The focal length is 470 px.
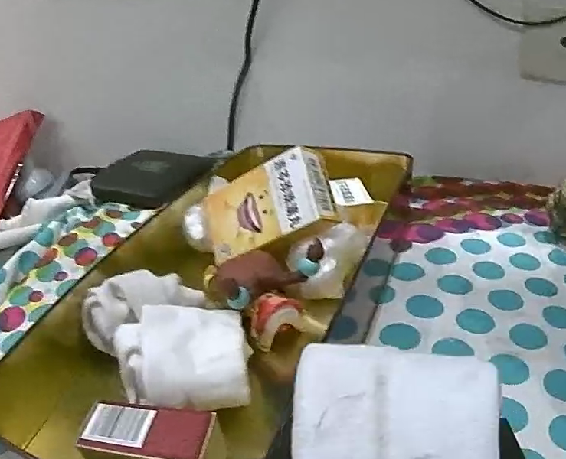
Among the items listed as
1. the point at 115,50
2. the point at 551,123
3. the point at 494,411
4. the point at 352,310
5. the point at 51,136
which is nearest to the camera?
the point at 494,411

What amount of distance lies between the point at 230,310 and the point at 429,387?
0.161 m

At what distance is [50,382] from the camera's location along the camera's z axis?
0.760 ft

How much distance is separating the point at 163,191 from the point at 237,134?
120mm

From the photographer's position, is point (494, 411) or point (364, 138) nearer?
point (494, 411)

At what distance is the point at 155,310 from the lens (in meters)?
0.226

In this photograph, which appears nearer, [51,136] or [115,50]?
[115,50]

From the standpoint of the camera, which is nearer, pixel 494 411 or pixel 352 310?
pixel 494 411

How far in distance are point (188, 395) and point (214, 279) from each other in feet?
0.270

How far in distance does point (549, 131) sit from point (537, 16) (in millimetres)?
125

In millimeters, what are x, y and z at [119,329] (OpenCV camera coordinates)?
(-84, 46, 223)

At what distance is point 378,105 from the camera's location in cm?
47.8

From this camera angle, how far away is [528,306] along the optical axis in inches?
10.88

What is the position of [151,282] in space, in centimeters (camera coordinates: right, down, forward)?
(-7.4, 2.7, 25.4)

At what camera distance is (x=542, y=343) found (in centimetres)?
24.4

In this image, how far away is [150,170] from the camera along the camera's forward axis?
1.666 feet

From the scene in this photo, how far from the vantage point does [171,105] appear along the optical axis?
21.52 inches

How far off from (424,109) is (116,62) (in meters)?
0.374

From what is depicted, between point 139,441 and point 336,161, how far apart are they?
299 millimetres

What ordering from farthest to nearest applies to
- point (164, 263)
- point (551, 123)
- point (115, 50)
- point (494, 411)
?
point (115, 50) → point (551, 123) → point (164, 263) → point (494, 411)

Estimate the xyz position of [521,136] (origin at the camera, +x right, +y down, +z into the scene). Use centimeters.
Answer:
(24.3, -10.5, 44.2)

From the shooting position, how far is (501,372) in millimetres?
230

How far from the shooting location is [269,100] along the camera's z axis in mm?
511
